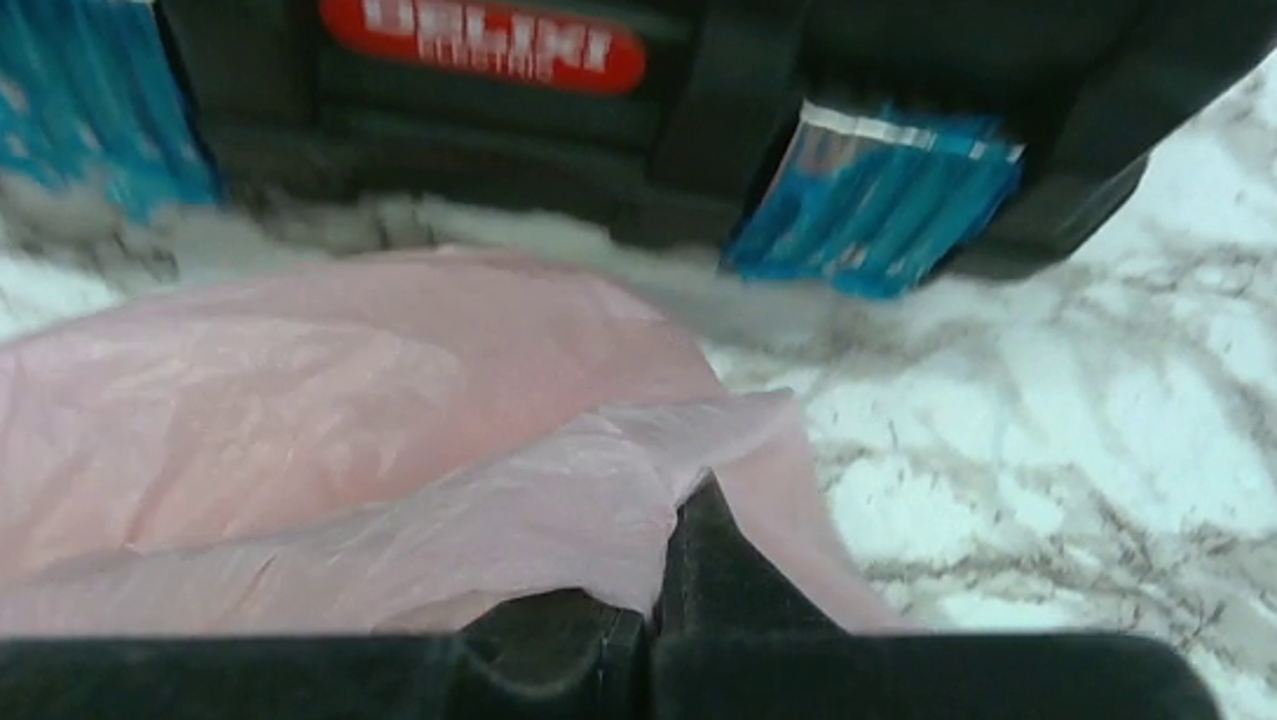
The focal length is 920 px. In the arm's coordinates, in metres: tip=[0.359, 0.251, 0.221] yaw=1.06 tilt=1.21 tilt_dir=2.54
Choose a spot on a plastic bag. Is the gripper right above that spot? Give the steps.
Plastic bag: at (394, 442)
Spot straight below the gripper: (566, 586)
Offset right in the picture ≈ -0.057 m
Offset up in the picture ≈ 0.034 m
Picture right, in the arm's axes = (cos(yaw), sin(yaw)) = (cos(1.06), sin(1.06)) = (0.489, 0.872)
Picture up, in the arm's axes = (-sin(yaw), cos(yaw)) = (-0.872, 0.489)
Move = offset right × picture right + offset up × picture up = -0.057 × (0.489, 0.872) + 0.034 × (-0.872, 0.489) = (-0.058, -0.033) m
Goal = tip + move = (0.359, 0.251) + (-0.058, -0.033) = (0.301, 0.218) m
Distance to move = √((-0.058)² + (-0.033)²) = 0.067 m
Lined up (within 0.02 m)? 0.067 ≥ 0.02, so no
